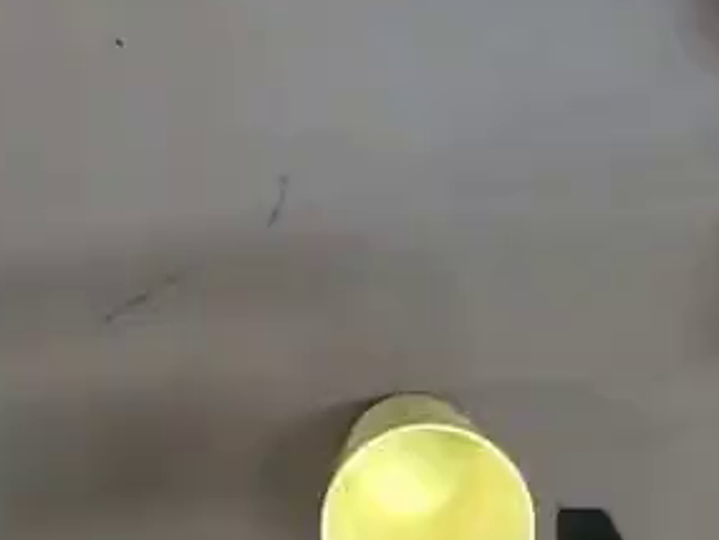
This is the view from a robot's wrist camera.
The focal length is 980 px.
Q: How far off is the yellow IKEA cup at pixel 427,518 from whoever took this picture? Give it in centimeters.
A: About 40.9 cm.
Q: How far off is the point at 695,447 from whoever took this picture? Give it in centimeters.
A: About 44.1 cm.
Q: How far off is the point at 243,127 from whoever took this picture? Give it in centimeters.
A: About 41.8 cm.
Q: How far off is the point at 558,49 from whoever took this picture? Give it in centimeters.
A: About 41.7 cm.
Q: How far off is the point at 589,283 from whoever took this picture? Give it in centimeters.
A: About 43.1 cm.
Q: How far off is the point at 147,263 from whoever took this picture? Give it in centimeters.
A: About 42.5 cm.
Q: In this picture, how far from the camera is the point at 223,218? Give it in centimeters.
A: About 42.3 cm.
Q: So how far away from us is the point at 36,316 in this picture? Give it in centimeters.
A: About 42.7 cm.
